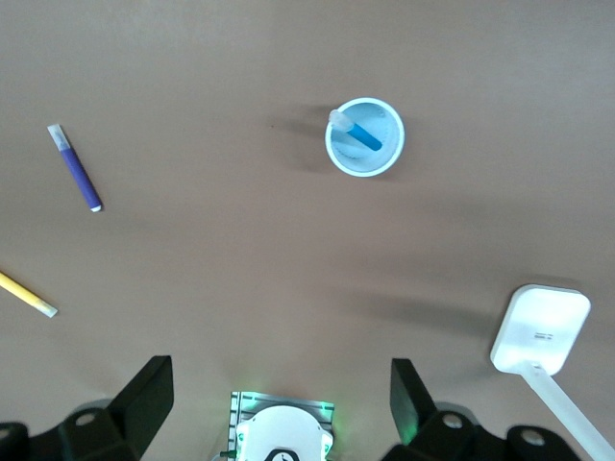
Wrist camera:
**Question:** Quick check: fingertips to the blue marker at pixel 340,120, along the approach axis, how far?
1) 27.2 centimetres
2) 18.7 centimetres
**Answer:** 1) 27.2 centimetres

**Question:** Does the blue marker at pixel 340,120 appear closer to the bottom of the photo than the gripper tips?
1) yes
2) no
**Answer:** 2) no

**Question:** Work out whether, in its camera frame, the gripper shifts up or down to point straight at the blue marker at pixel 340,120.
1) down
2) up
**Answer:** 2) up

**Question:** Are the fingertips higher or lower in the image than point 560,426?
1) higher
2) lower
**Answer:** 1) higher

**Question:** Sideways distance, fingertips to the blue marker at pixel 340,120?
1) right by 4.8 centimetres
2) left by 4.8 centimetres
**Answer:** 1) right by 4.8 centimetres

